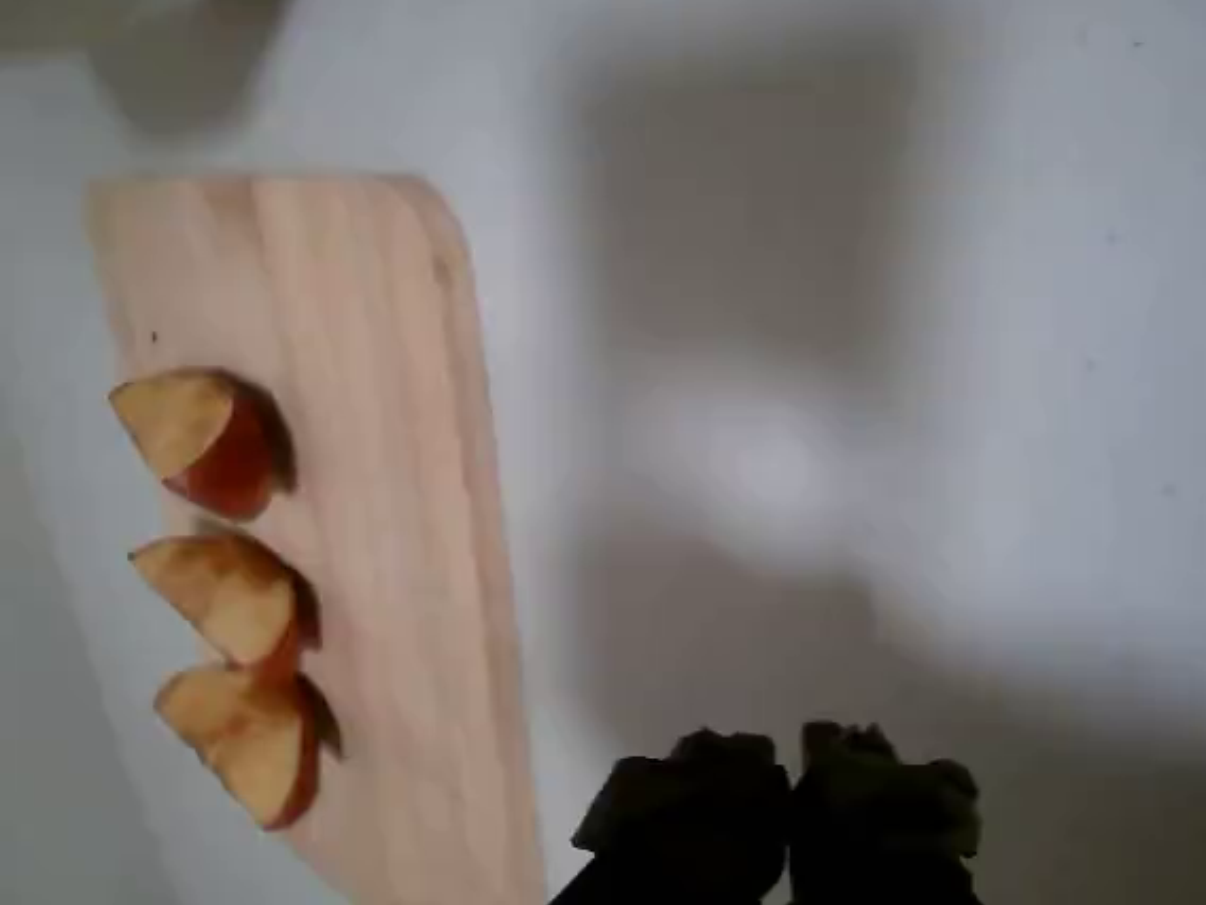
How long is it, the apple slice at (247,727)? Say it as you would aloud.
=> four centimetres
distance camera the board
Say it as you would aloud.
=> twelve centimetres
